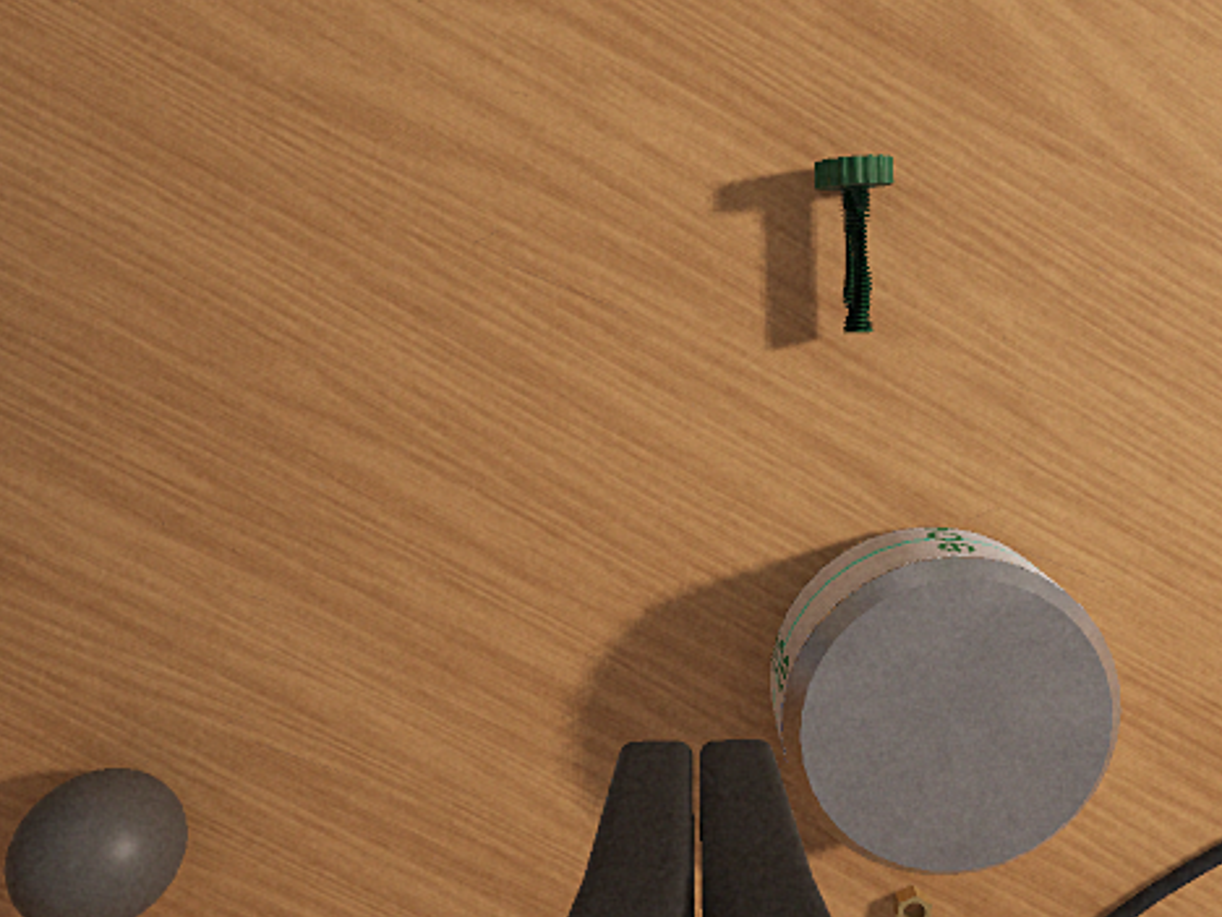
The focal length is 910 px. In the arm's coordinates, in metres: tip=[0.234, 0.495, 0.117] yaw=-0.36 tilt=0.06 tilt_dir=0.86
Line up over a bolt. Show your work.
Bolt: at (852, 225)
Where the gripper would land: (681, 511)
Error right in the image ≈ 0.044 m
Error up in the image ≈ 0.074 m
Image right, in the arm's axes = (cos(yaw), sin(yaw)) = (cos(-0.36), sin(-0.36)) = (0.936, -0.352)
Image up, in the arm's axes = (-sin(yaw), cos(yaw)) = (0.352, 0.936)
Move = error right × image right + error up × image up = 0.044 × (0.936, -0.352) + 0.074 × (0.352, 0.936) = (0.067, 0.054) m
Target = tip + move = (0.234, 0.495) + (0.067, 0.054) = (0.301, 0.549) m
Length of the move = √(0.067² + 0.054²) = 0.086 m
Lined up to begin with (within 0.02 m)? 0.086 ≥ 0.02, so no
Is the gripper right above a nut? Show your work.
Nut: at (917, 913)
Where the gripper would land: (681, 511)
Error right in the image ≈ 0.068 m
Error up in the image ≈ -0.123 m
Image right, in the arm's axes = (cos(yaw), sin(yaw)) = (cos(-0.36), sin(-0.36)) = (0.936, -0.352)
Image up, in the arm's axes = (-sin(yaw), cos(yaw)) = (0.352, 0.936)
Move = error right × image right + error up × image up = 0.068 × (0.936, -0.352) + (-0.123) × (0.352, 0.936) = (0.020, -0.139) m
Target = tip + move = (0.234, 0.495) + (0.020, -0.139) = (0.254, 0.356) m
Length of the move = √(0.020² + (-0.139)²) = 0.140 m
Lined up (within 0.02 m)? 0.140 ≥ 0.02, so no
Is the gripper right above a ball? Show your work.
Ball: at (95, 852)
Where the gripper would land: (681, 511)
Error right in the image ≈ -0.143 m
Error up in the image ≈ -0.073 m
Image right, in the arm's axes = (cos(yaw), sin(yaw)) = (cos(-0.36), sin(-0.36)) = (0.936, -0.352)
Image up, in the arm's axes = (-sin(yaw), cos(yaw)) = (0.352, 0.936)
Move = error right × image right + error up × image up = -0.143 × (0.936, -0.352) + (-0.073) × (0.352, 0.936) = (-0.160, -0.018) m
Target = tip + move = (0.234, 0.495) + (-0.160, -0.018) = (0.074, 0.477) m
Length of the move = √((-0.160)² + (-0.018)²) = 0.161 m
Lined up (within 0.02 m)? 0.161 ≥ 0.02, so no
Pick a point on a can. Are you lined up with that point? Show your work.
Can: at (941, 701)
Where the gripper would land: (681, 511)
Error right in the image ≈ 0.062 m
Error up in the image ≈ -0.040 m
Image right, in the arm's axes = (cos(yaw), sin(yaw)) = (cos(-0.36), sin(-0.36)) = (0.936, -0.352)
Image up, in the arm's axes = (-sin(yaw), cos(yaw)) = (0.352, 0.936)
Move = error right × image right + error up × image up = 0.062 × (0.936, -0.352) + (-0.040) × (0.352, 0.936) = (0.044, -0.059) m
Target = tip + move = (0.234, 0.495) + (0.044, -0.059) = (0.278, 0.436) m
Length of the move = √(0.044² + (-0.059)²) = 0.074 m
Lined up (within 0.02 m)? 0.074 ≥ 0.02, so no
